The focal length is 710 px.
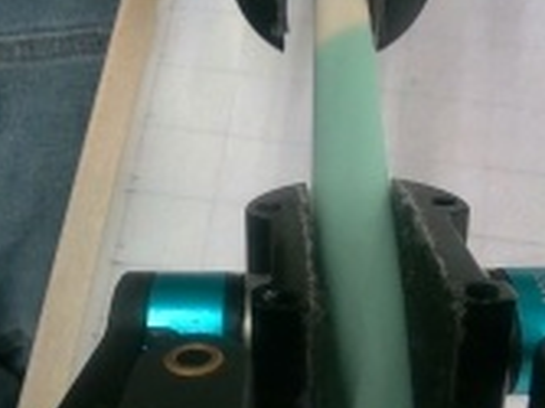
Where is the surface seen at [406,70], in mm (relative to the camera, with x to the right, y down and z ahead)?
(38, -38, 202)

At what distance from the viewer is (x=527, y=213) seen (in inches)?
7.32

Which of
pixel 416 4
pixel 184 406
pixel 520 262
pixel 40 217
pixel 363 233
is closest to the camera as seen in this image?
pixel 184 406

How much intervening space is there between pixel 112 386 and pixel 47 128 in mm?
233

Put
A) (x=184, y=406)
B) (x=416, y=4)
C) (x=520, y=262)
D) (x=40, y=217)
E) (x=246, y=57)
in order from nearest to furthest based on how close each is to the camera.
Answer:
(x=184, y=406) < (x=416, y=4) < (x=520, y=262) < (x=246, y=57) < (x=40, y=217)

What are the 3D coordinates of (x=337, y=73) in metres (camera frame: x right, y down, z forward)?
(0.009, -0.019, 0.102)

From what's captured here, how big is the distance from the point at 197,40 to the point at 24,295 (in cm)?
14.3

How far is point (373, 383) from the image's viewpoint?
78mm

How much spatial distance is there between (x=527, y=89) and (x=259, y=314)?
0.155m

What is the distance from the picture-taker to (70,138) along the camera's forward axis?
0.282 metres

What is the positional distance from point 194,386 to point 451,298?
1.06 inches

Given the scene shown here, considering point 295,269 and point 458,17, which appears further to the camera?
point 458,17

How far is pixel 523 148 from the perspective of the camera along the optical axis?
19.2 centimetres

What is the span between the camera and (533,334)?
71 millimetres

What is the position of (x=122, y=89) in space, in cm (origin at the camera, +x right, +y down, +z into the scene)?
(-4.5, -3.4, 21.4)

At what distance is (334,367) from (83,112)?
0.735 feet

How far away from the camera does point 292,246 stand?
79 millimetres

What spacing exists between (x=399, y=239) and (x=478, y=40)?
0.135m

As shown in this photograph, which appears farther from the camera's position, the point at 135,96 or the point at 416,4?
the point at 135,96

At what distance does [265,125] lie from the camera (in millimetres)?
198

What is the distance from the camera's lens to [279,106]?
0.656 feet

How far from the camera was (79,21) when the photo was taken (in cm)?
28.5

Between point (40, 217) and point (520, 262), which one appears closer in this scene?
point (520, 262)
